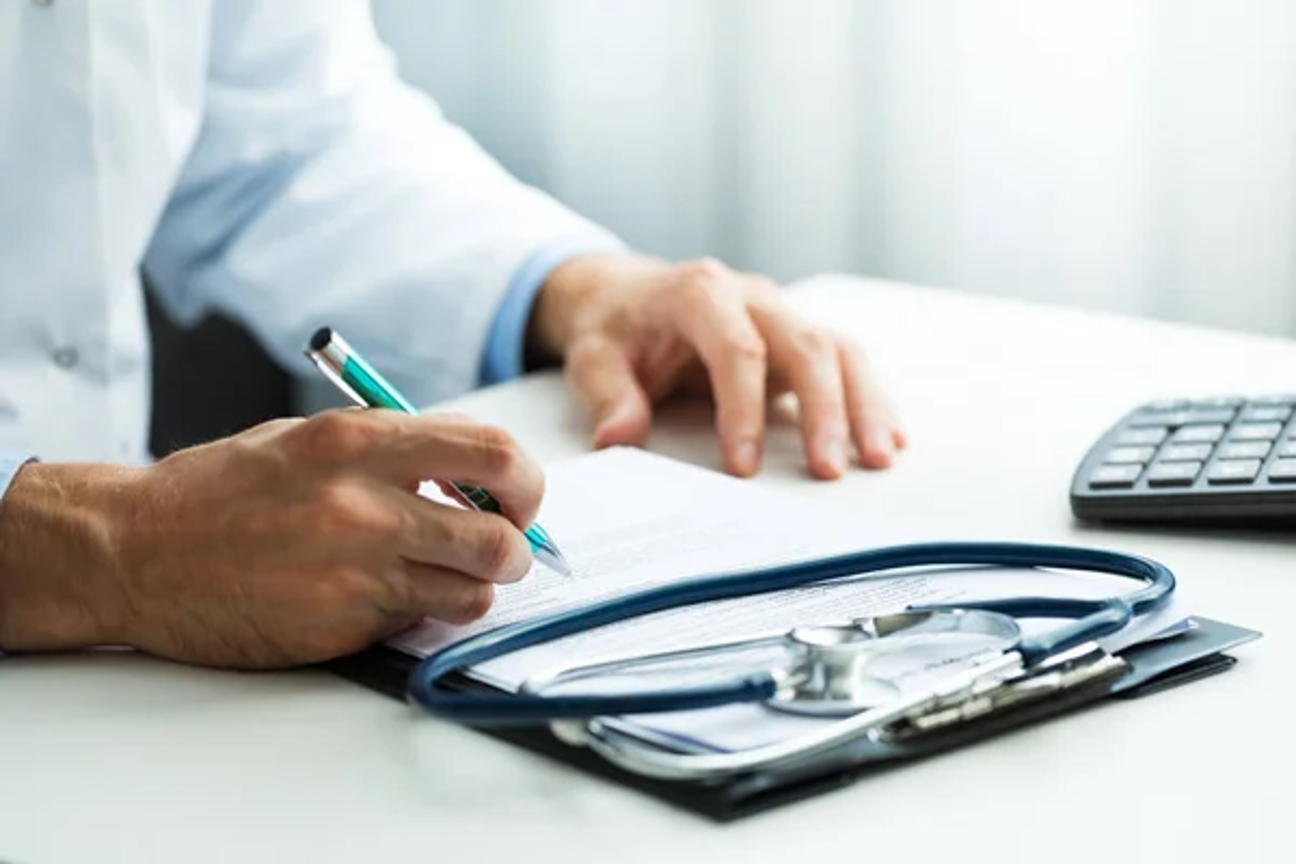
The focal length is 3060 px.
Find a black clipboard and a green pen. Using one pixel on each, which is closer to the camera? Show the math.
Black clipboard: at (852, 765), depth ≈ 95.9 cm
Green pen: at (394, 400), depth ≈ 109.8 cm
Depths: 95.9 < 109.8
Answer: black clipboard
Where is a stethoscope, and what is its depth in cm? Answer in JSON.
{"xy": [804, 666], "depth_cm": 98.8}
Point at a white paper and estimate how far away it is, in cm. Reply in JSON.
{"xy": [696, 541], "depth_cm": 114.8}
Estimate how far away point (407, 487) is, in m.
1.07
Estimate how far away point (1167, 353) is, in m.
1.50
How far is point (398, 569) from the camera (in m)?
1.06
